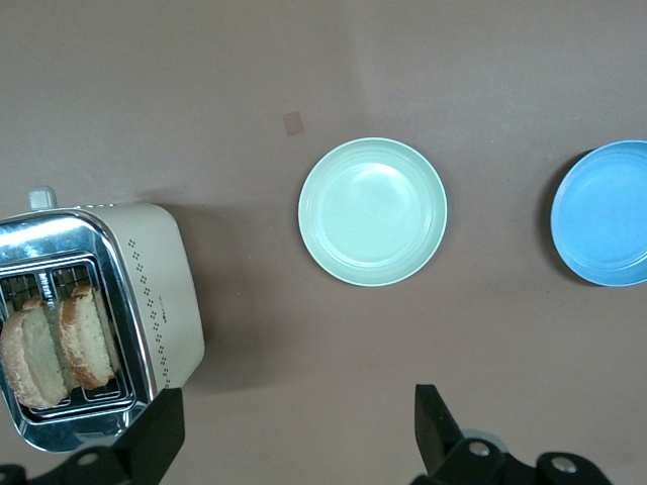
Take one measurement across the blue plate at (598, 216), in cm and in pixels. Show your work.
Real span: about 18.5 cm
Opposite edges: (598, 149), (598, 284)
Span in pixels = 284 - 149 = 135 px
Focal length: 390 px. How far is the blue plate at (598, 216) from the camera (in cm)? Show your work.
Depth = focal length * real span / span in pixels = 390 * 18.5 / 135 = 53.4 cm
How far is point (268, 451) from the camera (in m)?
0.598
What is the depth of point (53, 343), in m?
0.383
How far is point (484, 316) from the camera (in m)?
0.568
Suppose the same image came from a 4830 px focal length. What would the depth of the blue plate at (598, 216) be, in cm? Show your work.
Depth = focal length * real span / span in pixels = 4830 * 18.5 / 135 = 661.9 cm
